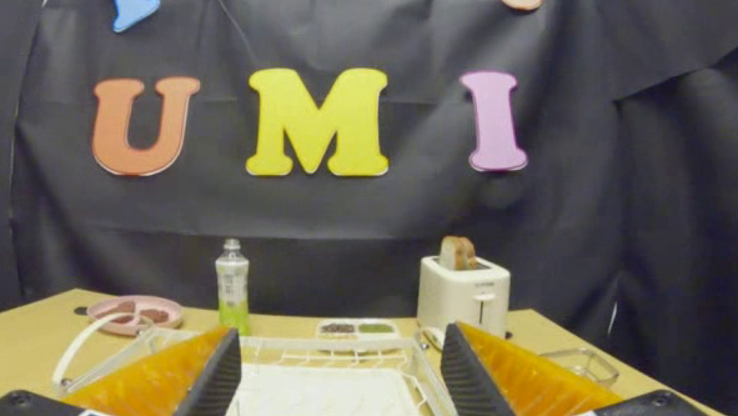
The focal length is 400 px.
<question>Identify whichever of point (437, 75) and point (422, 306) lies farther from the camera. Answer in a sentence.</question>
<answer>In this photo, of point (437, 75) and point (422, 306), the more distant one is point (437, 75).</answer>
<question>What's the camera's distance to point (152, 31)? Answer in a sentence.</question>
<answer>From where the picture was taken, point (152, 31) is about 0.889 m away.</answer>
<question>From the camera, how far is point (123, 109)? Answer in a sentence.</question>
<answer>From the look of it, point (123, 109) is 0.885 m from the camera.</answer>
<question>In three-dimensional space, how far apart are point (309, 19) and point (588, 63)? Answer in a sentence.</question>
<answer>Taking depth into account, point (309, 19) and point (588, 63) are 0.835 m apart.</answer>
<question>What's the camera's distance to point (309, 19)? Answer in a sentence.</question>
<answer>The camera is separated from point (309, 19) by 0.943 m.</answer>
<question>Please report the distance between the lens and point (588, 63). Answer in a sentence.</question>
<answer>The estimated depth of point (588, 63) from the camera is 1.010 m.</answer>
